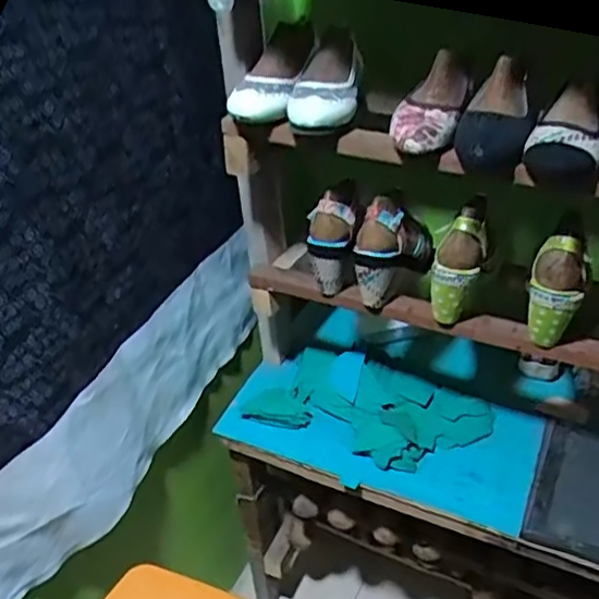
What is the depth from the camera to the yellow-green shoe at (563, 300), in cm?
83.9
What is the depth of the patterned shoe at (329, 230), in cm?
93.8
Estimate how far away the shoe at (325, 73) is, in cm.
87.9
